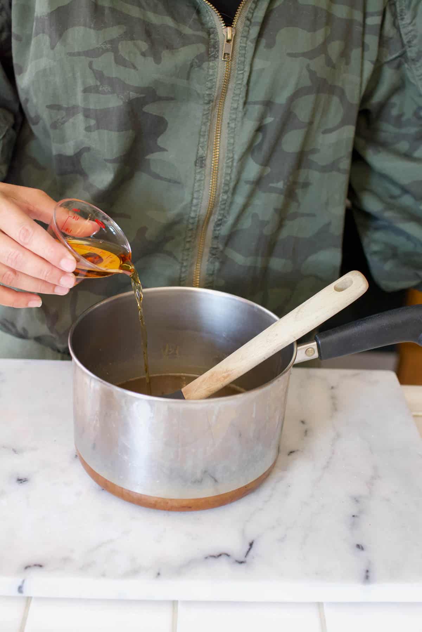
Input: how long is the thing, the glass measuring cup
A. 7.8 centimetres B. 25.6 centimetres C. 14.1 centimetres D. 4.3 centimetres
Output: A
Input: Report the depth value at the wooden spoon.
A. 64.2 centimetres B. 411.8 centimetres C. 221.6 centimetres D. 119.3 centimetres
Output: A
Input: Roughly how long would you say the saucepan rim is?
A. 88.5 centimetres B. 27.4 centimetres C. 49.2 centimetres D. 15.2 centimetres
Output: D
